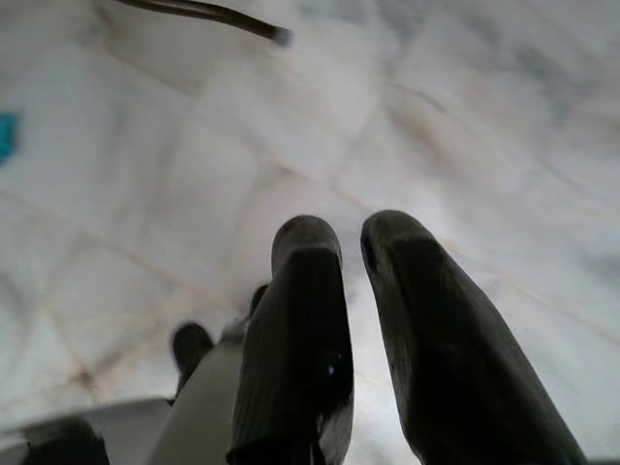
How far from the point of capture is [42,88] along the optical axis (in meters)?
0.841

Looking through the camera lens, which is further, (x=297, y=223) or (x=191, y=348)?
(x=191, y=348)

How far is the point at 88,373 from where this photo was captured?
26.48 inches

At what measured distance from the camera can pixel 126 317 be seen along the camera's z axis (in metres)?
0.673

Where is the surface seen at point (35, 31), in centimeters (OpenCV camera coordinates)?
(-61.3, -44.5, 87.2)

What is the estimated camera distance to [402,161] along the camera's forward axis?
2.158 feet

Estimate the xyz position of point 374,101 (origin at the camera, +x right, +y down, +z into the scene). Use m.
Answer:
(0.108, -0.216, 0.655)

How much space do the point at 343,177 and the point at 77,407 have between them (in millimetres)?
604

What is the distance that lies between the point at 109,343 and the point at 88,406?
4.59 inches

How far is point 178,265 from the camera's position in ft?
2.188

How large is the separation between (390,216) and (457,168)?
2.070 ft

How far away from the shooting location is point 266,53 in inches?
25.94

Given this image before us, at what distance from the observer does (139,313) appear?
671 mm

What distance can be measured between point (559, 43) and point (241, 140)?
0.720m

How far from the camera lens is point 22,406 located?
68.0 cm

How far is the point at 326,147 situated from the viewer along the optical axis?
652mm

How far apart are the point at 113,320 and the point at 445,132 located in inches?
25.76

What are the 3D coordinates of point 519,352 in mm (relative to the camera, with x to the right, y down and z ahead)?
(36, 21, 67)

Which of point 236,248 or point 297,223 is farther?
point 236,248

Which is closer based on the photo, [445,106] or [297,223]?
[297,223]

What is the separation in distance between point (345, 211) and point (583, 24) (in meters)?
0.713
